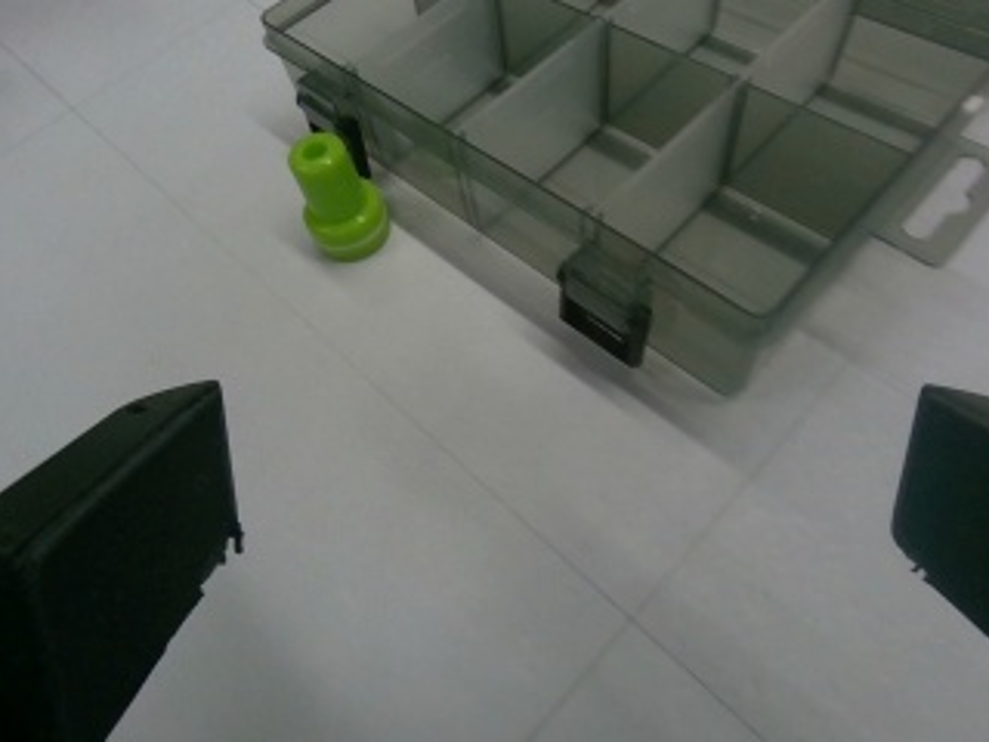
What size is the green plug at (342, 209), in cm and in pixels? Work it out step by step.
Actual span: about 3.9 cm
Opposite edges: (299, 144), (371, 252)
Span in pixels = sqrt((371 - 299)^2 + (252 - 144)^2) = 130 px
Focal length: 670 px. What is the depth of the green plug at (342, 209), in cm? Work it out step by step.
Depth = focal length * actual span / span in pixels = 670 * 3.9 / 130 = 20.1 cm
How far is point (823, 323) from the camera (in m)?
0.190
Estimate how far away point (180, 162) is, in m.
0.260
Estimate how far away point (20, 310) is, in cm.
23.4
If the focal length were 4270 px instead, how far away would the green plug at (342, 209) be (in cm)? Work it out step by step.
Depth = focal length * actual span / span in pixels = 4270 * 3.9 / 130 = 128.1 cm
